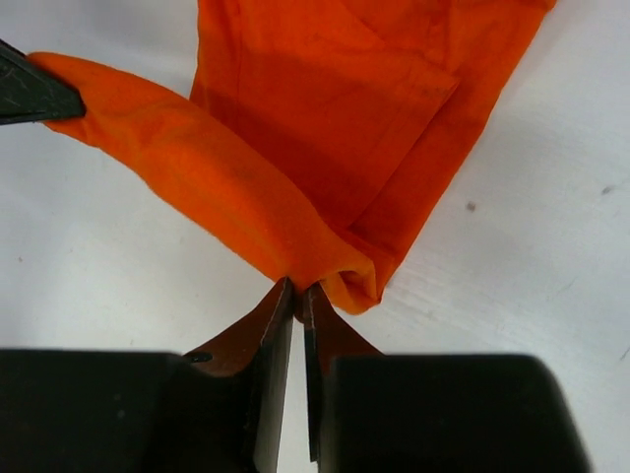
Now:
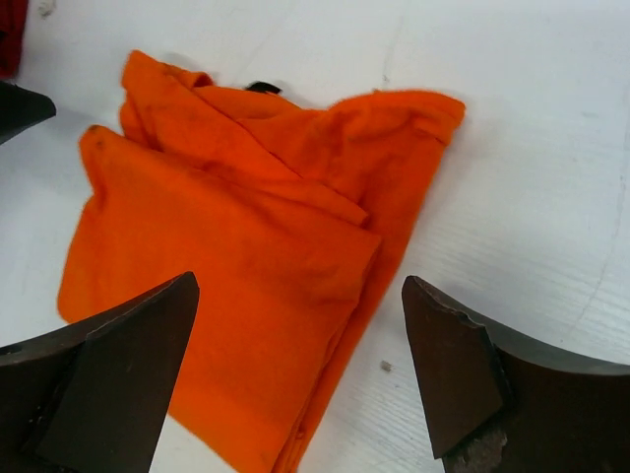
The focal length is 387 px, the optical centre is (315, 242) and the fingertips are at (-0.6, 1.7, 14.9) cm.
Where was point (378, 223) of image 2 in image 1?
[469, 89]
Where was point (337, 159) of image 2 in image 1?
[435, 28]
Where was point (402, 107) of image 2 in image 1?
out of view
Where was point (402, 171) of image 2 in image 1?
[502, 38]
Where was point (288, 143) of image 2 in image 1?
[385, 10]
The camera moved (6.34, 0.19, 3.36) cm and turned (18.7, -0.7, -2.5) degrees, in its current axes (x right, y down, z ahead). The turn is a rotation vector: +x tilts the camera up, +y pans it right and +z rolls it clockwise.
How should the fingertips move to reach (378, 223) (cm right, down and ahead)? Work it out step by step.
Match in image 1: (469, 89)
Lens distortion: small
With the camera's turn undone = (469, 89) rotated by (-18.7, 0.7, 2.5) degrees = (468, 229)
Disparity in x = 468 - 378 = 90 px
Pixels from centre = 468 - 315 = 153 px
Depth = (focal length · move right - pixels from centre · move ahead) / disparity = (387 · 6.34 - 153 · 3.36) / 90 = (2453.58 - 514.08) / 90 = 1939.5 / 90 = 21.6 cm
Right of the camera = (x - centre x) · depth / focal length = (378 - 315) · 21.6 / 387 = 3.5 cm
Down from the camera = (y - centre y) · depth / focal length = (223 - 242) · 21.6 / 387 = -1.1 cm
From the fingertips = (right, down, depth) - fingertips = (3.5, -1.1, 21.6) - (-0.6, 1.7, 14.9) = (4.1, -2.8, 6.7) cm
Is that point where the fingertips would close? no
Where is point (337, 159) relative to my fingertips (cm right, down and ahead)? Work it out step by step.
Match in image 1: (435, 28)
Lens distortion: small
With the camera's turn undone = (435, 28) rotated by (-18.7, 0.7, 2.5) degrees = (432, 176)
Disparity in x = 432 - 337 = 95 px
Pixels from centre = 432 - 315 = 117 px
Depth = (focal length · move right - pixels from centre · move ahead) / disparity = (387 · 6.34 - 117 · 3.36) / 95 = (2453.58 - 393.12) / 95 = 2060.46 / 95 = 21.7 cm
Right of the camera = (x - centre x) · depth / focal length = (337 - 315) · 21.7 / 387 = 1.2 cm
Down from the camera = (y - centre y) · depth / focal length = (159 - 242) · 21.7 / 387 = -4.7 cm
From the fingertips = (right, down, depth) - fingertips = (1.2, -4.7, 21.7) - (-0.6, 1.7, 14.9) = (1.8, -6.4, 6.8) cm
Is that point where the fingertips would close? no
